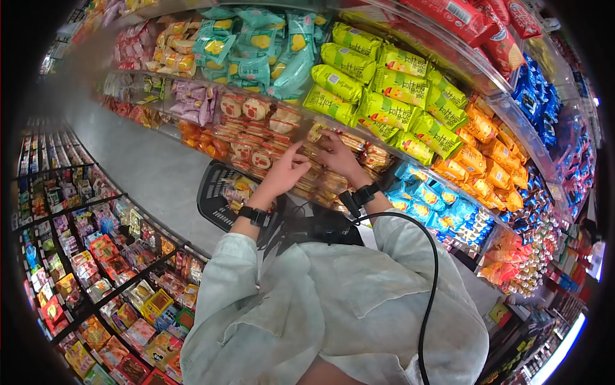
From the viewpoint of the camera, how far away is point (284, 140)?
0.60 m

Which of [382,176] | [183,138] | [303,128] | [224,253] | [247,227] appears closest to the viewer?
[224,253]

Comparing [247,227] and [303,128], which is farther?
[303,128]

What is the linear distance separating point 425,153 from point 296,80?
0.951ft

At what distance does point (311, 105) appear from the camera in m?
0.35

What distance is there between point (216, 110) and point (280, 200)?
598mm

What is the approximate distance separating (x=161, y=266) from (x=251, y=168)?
1.34 m

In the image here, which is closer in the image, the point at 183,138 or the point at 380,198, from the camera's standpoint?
the point at 380,198

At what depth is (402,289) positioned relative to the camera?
0.763 ft

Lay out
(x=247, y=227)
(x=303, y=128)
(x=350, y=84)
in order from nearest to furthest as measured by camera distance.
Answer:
(x=350, y=84) → (x=247, y=227) → (x=303, y=128)

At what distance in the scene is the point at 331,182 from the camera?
812 mm

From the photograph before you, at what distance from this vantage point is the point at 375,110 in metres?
0.31

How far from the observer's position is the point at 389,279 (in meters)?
0.26

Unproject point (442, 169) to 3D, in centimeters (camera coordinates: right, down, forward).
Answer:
(27.9, -5.3, 34.9)

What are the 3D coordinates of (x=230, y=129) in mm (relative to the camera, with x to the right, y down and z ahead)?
(-264, -209, 577)

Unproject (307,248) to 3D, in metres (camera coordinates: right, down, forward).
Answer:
(-0.009, 0.113, 0.404)

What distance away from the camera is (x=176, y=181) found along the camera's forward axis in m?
1.56

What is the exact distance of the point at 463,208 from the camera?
1.510 feet

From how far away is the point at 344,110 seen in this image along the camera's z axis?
34.6cm

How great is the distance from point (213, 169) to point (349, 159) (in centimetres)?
90.4

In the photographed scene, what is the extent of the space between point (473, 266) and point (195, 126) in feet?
4.56

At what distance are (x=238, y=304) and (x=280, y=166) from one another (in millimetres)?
310

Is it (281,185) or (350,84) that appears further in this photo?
(281,185)
